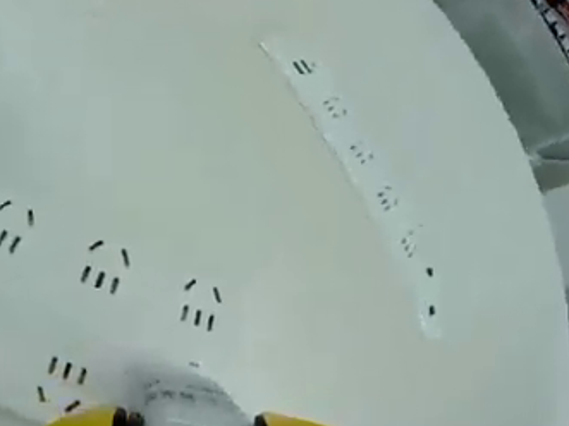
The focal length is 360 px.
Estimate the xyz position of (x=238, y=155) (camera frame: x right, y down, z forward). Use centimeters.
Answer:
(-2.8, -3.7, 22.7)

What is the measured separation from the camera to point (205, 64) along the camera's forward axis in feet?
0.78

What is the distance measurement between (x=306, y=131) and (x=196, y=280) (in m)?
0.14

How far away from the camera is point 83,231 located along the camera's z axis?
15.7cm

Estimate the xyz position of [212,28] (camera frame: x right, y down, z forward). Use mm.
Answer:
(-48, -147, 256)

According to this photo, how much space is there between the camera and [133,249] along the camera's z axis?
0.17m

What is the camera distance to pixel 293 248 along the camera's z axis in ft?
0.75

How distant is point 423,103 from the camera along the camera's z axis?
1.351 feet

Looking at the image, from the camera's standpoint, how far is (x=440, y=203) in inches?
14.21

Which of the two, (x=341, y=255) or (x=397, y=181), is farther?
(x=397, y=181)

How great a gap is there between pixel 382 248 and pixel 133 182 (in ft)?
0.63

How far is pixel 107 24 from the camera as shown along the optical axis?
0.20m

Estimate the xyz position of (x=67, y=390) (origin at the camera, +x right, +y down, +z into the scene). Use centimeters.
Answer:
(-9.8, 8.2, 13.1)

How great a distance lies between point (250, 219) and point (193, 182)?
4.0cm

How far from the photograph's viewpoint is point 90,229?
6.27 inches

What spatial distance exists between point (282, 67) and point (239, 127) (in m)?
0.08

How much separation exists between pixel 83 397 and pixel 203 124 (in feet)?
0.56

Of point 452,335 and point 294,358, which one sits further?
point 452,335

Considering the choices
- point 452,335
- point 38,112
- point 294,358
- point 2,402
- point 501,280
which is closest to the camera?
point 2,402

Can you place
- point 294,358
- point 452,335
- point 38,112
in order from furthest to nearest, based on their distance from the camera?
point 452,335
point 294,358
point 38,112

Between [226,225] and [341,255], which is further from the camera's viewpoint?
[341,255]

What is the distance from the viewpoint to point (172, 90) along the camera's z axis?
0.21 metres

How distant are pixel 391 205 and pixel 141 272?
216mm
